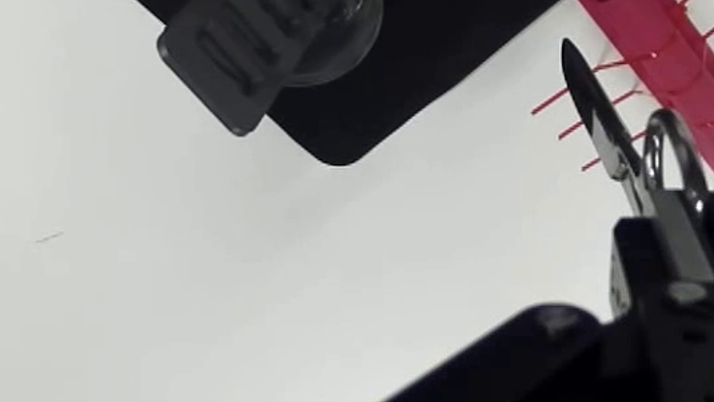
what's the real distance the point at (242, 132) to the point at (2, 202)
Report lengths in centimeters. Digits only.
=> 29.6
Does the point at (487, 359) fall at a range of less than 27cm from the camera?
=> yes
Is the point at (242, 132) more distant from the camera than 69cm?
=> no
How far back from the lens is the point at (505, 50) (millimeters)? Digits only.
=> 530
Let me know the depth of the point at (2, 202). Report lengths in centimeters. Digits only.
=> 61.2
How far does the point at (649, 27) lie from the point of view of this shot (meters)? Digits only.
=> 0.491
